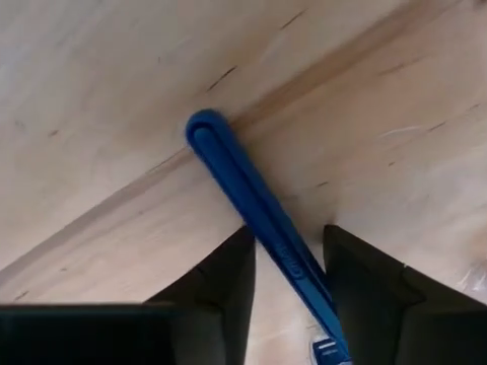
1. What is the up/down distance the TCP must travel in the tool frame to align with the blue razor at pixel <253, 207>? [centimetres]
2 up
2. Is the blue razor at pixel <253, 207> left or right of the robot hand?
left
